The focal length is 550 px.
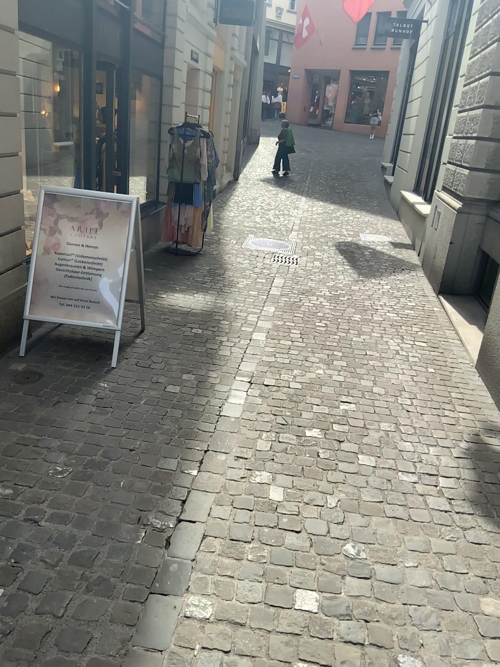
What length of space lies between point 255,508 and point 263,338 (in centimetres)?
209

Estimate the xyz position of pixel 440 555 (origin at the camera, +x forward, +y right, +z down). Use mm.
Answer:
(2264, 782, 935)

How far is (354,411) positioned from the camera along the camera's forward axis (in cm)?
343

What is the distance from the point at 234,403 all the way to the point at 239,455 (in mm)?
579

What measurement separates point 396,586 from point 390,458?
0.94m

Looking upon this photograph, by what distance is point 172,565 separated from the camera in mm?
2064

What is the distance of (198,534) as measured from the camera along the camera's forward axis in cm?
225

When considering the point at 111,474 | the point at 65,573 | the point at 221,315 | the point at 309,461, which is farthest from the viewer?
the point at 221,315

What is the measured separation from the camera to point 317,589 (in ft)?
6.63

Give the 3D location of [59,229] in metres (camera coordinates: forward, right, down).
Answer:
(3.75, -1.28, -0.66)

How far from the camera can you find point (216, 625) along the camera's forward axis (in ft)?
5.97

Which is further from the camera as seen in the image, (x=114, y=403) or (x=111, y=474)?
(x=114, y=403)

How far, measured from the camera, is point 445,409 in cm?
362

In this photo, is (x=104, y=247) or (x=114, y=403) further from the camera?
(x=104, y=247)

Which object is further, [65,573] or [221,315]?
[221,315]

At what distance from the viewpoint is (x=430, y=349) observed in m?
4.73

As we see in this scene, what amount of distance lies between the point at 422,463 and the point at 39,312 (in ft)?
8.45

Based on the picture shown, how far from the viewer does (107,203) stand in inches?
149

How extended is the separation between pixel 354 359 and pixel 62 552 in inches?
107

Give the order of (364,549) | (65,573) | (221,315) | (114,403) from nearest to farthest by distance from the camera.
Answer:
1. (65,573)
2. (364,549)
3. (114,403)
4. (221,315)

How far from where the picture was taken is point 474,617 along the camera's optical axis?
1.97m

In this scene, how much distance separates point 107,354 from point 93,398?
65 cm

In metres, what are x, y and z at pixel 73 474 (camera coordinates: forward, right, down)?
(2.52, -0.80, 0.67)
